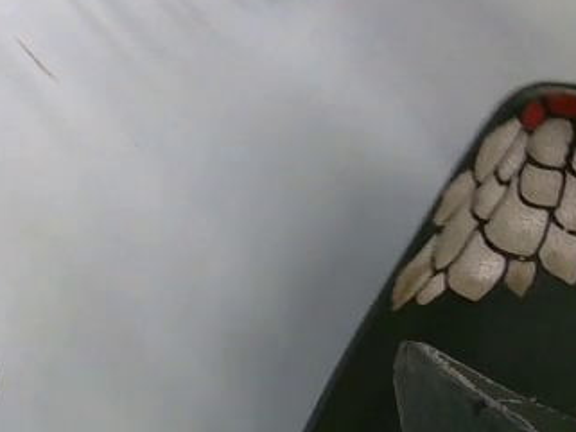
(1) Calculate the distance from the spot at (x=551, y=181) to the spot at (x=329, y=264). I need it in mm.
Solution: ~108 mm.
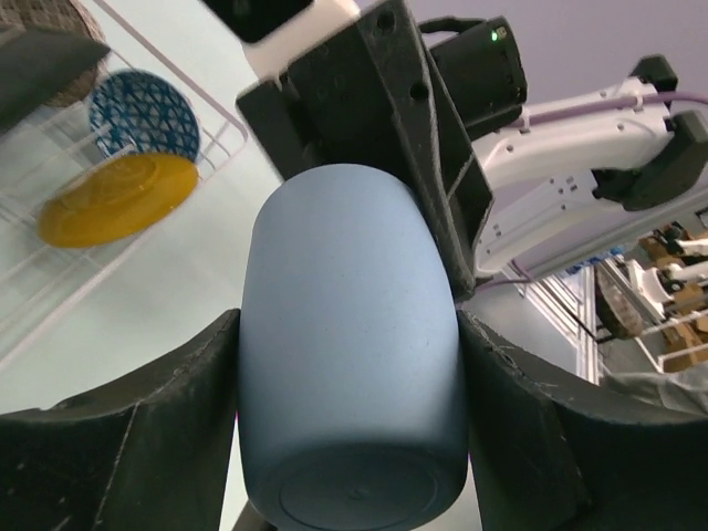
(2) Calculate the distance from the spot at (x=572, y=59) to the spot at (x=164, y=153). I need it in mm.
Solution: ~636 mm.
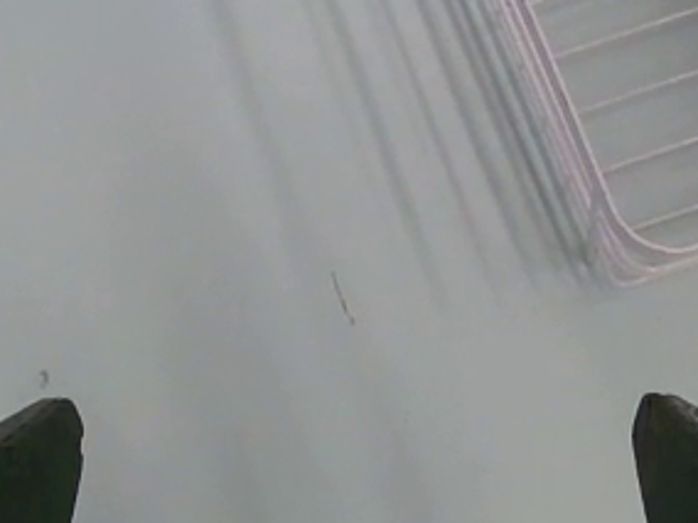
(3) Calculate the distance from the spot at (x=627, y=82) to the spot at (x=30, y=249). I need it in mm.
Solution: ~294 mm.
